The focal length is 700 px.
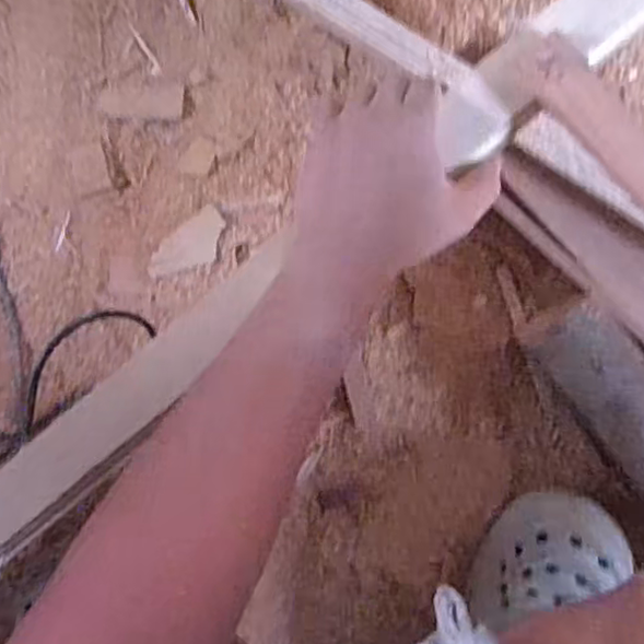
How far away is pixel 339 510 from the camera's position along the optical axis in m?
0.666

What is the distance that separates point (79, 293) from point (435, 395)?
33.9 centimetres

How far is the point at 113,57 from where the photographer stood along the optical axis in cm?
61.9

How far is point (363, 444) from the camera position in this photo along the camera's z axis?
0.655 metres

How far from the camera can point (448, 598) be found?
1.159 ft

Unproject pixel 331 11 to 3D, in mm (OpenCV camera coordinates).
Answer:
(9, -264, 561)

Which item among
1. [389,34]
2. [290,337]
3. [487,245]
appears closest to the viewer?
[290,337]

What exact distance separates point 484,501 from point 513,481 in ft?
0.098

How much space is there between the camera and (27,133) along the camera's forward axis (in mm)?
636

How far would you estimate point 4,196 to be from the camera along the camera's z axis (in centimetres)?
65.2

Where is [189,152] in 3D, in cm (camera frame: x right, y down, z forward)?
(-12.2, -15.7, 62.0)

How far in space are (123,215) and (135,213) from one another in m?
0.011

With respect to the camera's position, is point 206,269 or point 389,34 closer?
point 389,34

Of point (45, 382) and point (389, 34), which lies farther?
point (45, 382)

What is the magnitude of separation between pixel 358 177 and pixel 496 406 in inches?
12.03

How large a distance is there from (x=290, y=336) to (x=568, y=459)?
14.25 inches

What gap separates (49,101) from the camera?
0.630 metres

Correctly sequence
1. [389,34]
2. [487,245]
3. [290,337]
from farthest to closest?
[487,245] > [389,34] > [290,337]

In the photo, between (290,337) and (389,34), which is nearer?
(290,337)

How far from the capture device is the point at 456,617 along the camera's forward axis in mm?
344

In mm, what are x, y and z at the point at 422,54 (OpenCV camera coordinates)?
(82, -220, 551)

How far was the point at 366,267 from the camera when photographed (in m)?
0.403

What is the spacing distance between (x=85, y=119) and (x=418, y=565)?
499 mm
